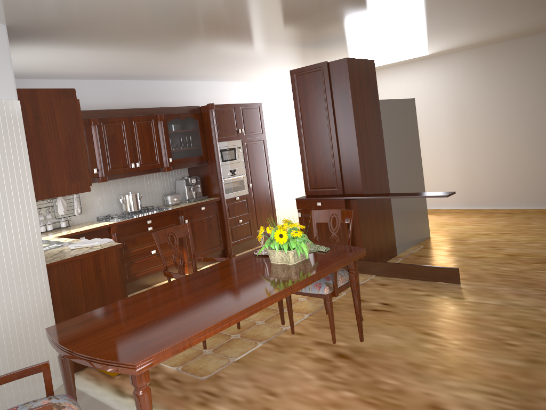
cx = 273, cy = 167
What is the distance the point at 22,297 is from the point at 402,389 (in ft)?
7.73

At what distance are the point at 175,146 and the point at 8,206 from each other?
2.98 meters

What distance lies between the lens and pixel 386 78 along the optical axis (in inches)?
319

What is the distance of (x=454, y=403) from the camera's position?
96.0 inches

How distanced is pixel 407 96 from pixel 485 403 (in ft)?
20.0

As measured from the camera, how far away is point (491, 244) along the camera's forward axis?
5281mm

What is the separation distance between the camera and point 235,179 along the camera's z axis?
641 centimetres

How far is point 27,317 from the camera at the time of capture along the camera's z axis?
298cm

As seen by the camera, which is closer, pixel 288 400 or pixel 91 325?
pixel 91 325

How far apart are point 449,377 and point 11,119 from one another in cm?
311

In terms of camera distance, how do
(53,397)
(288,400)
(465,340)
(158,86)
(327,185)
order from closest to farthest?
(53,397)
(288,400)
(465,340)
(327,185)
(158,86)

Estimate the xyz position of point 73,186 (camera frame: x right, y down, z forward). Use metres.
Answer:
(-1.47, 0.14, 3.47)

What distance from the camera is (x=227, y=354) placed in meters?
3.33

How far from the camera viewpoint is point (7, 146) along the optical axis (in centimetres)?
299

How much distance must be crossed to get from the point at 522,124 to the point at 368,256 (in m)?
3.64

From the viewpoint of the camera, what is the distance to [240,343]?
138 inches

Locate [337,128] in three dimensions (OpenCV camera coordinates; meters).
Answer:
(0.67, -0.40, 4.93)

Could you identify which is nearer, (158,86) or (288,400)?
(288,400)

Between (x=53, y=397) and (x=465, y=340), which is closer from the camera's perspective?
(x=53, y=397)

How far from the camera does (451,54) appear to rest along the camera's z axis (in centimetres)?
735

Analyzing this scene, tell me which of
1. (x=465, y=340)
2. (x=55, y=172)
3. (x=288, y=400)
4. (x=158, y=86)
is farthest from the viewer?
(x=158, y=86)

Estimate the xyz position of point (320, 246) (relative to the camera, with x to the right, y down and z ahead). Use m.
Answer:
(0.30, 0.49, 2.93)

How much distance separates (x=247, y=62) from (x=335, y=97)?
1.43m
